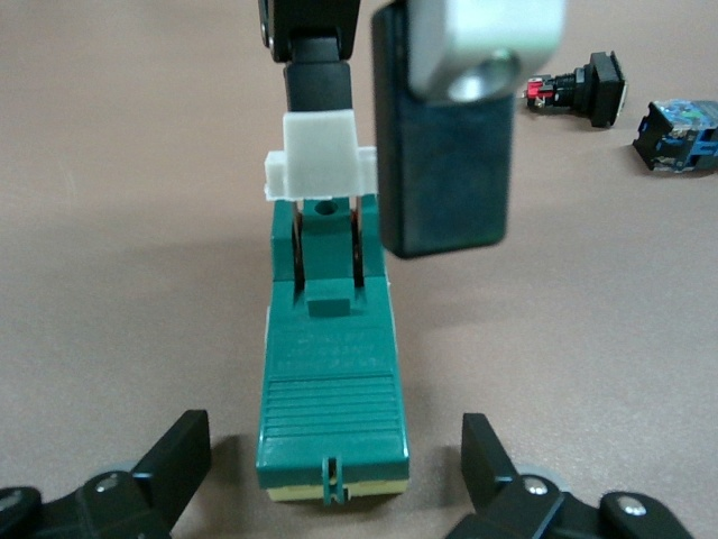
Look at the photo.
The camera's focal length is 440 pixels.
**Question:** I want to know the distance between the gripper fingertips and the dark-green block at column 332, row 381. Tell me briefly.
**Answer:** 4 cm, roughly.

